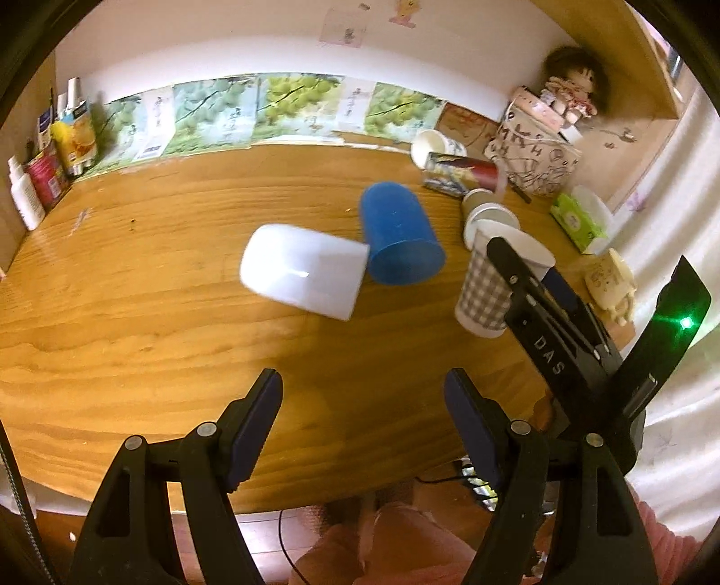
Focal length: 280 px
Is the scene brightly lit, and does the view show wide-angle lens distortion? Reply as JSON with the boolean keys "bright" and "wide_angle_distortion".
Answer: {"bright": true, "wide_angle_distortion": true}
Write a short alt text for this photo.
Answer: A black gripper reaches over a wooden desk with several cups on it and a doll in the back corner.
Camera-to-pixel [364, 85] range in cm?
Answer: 39 cm
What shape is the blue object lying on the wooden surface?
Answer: A slightly tapered cylinder
